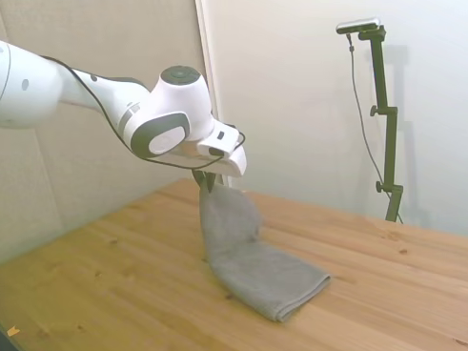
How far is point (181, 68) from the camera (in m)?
0.676
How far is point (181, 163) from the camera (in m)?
0.833
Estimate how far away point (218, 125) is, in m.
0.769
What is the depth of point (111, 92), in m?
0.686
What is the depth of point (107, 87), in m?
0.677
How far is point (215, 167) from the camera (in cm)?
80.5
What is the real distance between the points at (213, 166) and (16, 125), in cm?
40.5
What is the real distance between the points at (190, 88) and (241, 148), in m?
0.194
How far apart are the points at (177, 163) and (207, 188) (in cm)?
10.1
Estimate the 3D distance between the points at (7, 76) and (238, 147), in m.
0.440
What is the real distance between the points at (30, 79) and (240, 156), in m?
0.422
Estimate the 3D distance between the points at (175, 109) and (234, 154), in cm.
17.0
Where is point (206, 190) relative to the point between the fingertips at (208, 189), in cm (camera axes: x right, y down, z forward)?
-0.4, 0.1, -1.2
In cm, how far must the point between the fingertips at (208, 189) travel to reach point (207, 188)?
2.1
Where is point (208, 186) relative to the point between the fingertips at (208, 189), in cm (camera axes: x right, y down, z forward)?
0.2, -1.1, -2.8
